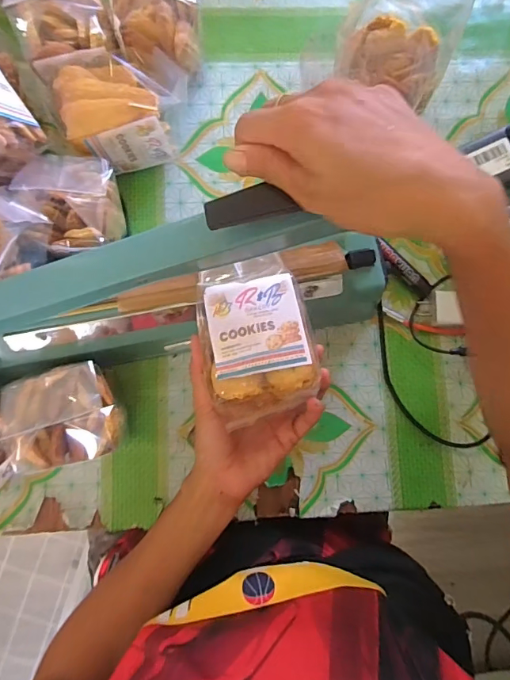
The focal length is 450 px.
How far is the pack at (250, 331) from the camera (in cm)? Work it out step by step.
Edges: (236, 262), (274, 414)
Actual size ≈ 12.1 cm
Apparent size = √((274 − 236)² + (414 − 262)²) = 157 px
Distance = focal length × actual size / apparent size = 450 × 12.1 / 157 = 34.7 cm
